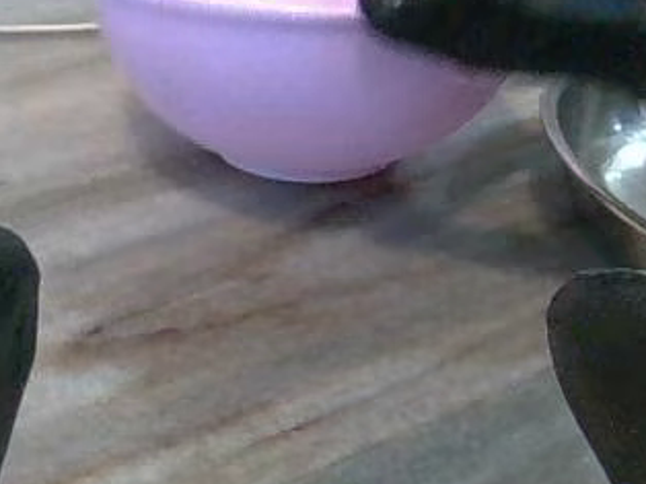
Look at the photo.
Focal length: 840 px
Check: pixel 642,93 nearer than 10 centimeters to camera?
no

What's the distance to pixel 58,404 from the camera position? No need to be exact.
around 18 centimeters

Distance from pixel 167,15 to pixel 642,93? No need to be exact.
around 11 centimeters

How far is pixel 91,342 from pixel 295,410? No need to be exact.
around 5 centimeters

